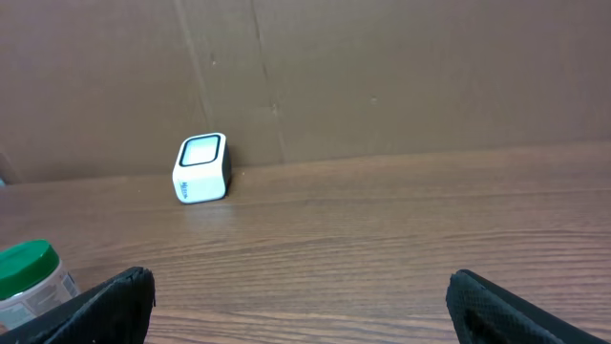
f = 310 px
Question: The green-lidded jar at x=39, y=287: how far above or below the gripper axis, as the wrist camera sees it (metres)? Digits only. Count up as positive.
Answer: -0.171

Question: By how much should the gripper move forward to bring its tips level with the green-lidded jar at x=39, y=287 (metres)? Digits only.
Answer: 0.166

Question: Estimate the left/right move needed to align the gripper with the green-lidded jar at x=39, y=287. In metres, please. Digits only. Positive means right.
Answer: -0.275

